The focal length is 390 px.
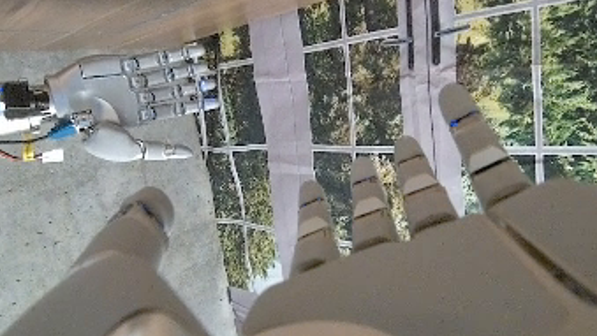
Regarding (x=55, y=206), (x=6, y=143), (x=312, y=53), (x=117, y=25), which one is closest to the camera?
(x=6, y=143)

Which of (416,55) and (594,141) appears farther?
(416,55)

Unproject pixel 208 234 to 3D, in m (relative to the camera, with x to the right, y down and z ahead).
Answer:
(-0.271, 0.185, 1.219)

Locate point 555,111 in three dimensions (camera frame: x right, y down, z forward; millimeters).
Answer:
(374, -76, 549)

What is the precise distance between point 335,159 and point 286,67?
8.76 inches

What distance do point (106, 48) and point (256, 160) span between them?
455 millimetres

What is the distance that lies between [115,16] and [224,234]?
0.658 meters

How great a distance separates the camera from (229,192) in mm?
1107

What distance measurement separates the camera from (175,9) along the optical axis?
0.670m

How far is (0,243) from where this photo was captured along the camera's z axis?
86.7 centimetres

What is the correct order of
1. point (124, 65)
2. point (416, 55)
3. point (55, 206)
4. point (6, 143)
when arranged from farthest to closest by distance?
point (55, 206) → point (416, 55) → point (124, 65) → point (6, 143)

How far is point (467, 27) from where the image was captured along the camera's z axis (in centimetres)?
60.3

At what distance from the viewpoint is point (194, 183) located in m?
1.165

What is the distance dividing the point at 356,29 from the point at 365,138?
19.5 centimetres

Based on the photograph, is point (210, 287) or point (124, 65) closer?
point (124, 65)

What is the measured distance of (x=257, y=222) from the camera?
1.051 meters

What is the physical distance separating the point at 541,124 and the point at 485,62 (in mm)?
119

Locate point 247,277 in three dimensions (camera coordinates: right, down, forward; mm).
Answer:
(-142, 281, 1130)

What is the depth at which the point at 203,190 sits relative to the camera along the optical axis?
3.878 feet

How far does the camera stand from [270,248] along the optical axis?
1.039 meters

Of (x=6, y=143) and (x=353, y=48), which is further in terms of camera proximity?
(x=353, y=48)

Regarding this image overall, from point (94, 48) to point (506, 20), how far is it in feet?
2.970

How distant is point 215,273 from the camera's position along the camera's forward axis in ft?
4.011
